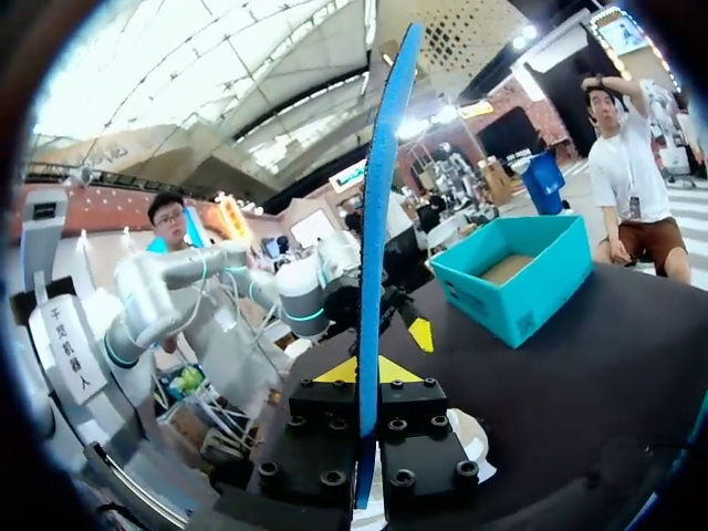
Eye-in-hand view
depth at the surface at (486, 87)	425cm
estimated 3D distance, the surface at (355, 252) to the surface at (419, 185)	696cm
depth of the surface at (419, 185)	670cm
